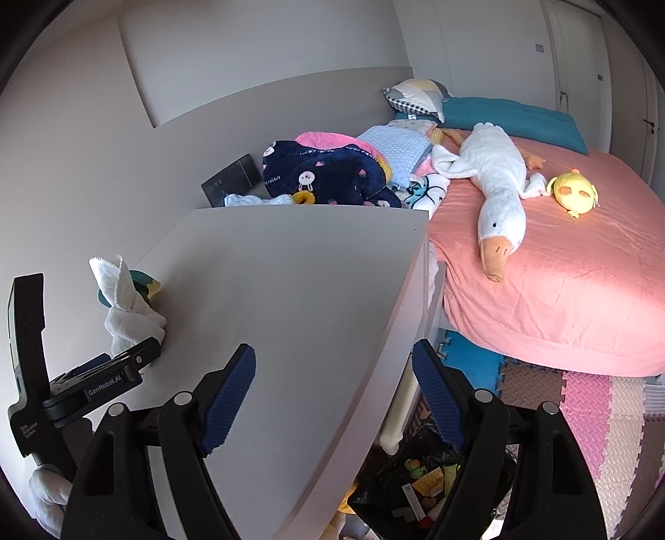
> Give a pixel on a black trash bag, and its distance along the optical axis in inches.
(419, 486), 21.6 inches
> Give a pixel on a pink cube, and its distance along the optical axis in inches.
There isn't a pink cube in this view.
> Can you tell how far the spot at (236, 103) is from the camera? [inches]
Roughly 20.1 inches.
